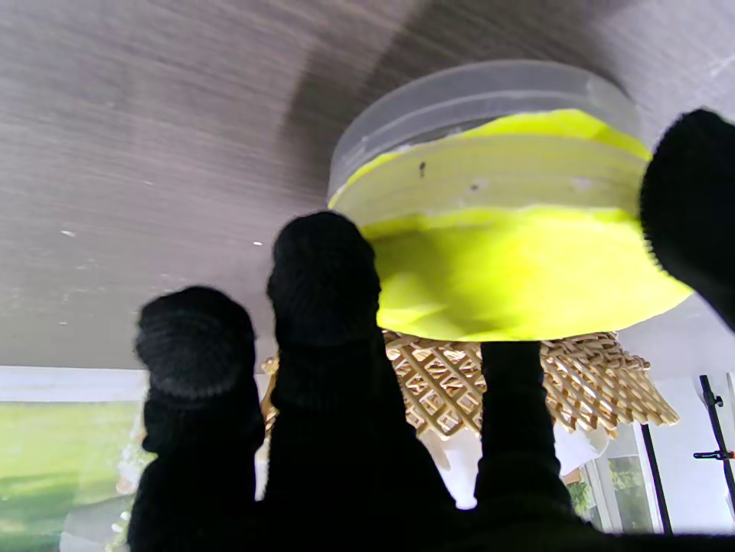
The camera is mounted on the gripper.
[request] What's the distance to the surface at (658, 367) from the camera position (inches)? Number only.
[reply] 23.3
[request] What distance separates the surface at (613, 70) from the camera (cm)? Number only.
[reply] 9.0
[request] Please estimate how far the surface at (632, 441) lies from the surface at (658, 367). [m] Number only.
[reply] 0.832
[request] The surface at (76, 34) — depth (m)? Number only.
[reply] 0.079
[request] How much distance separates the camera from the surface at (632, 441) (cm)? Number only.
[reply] 123.7
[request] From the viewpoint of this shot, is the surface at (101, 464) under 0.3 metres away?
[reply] Nope.
